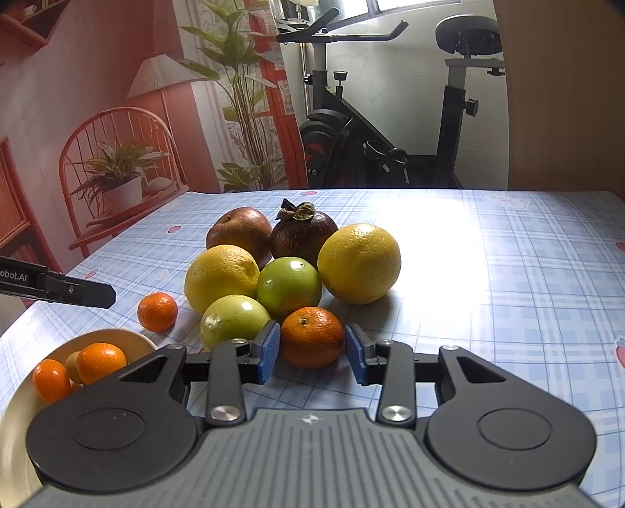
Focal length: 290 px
**Question:** I'd like the distance from the camera to the exercise bike at 371,149. Measure in inches. Roughly is fine.
**Answer:** 31 inches

**Question:** how much deeper in the frame is the printed backdrop at 117,164 than the mandarin at 311,337
Measure in inches. Roughly is fine.
**Answer:** 23 inches

**Question:** Check which of the point at 223,455 and the bowl at 133,340 is farther from the camera.
**Answer:** the bowl at 133,340

**Question:** Give the depth of the dark mangosteen at 304,233 relative to the camera. Measure in inches. Roughly is fine.
**Answer:** 9 inches

**Question:** How far is the red apple at 240,231 from the mandarin at 311,337, in inches? Roughly is fine.
**Answer:** 5 inches

**Question:** Along the viewing direction, how far away is the red apple at 240,231, in inches? Roughly is fine.
**Answer:** 10 inches

